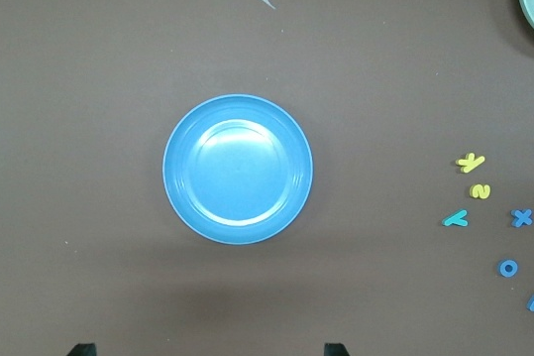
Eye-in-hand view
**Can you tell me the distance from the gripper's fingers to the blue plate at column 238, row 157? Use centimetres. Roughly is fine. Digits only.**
38

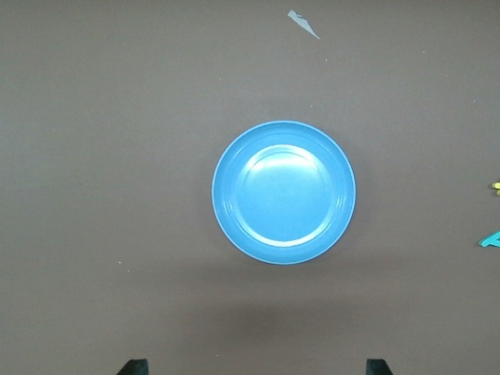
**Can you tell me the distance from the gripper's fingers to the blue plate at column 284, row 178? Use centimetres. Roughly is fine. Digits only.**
38

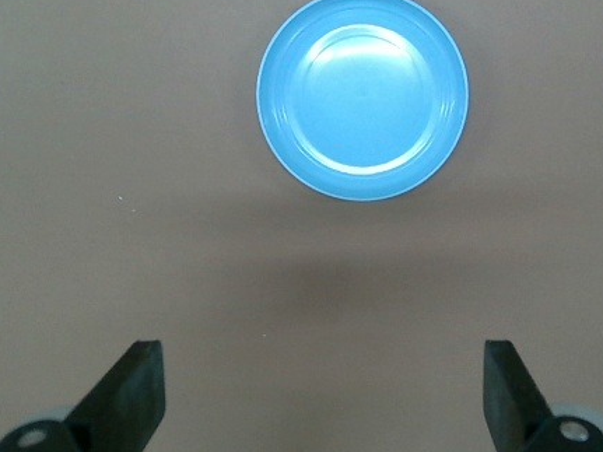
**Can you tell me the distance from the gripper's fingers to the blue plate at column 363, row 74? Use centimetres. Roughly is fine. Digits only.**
38

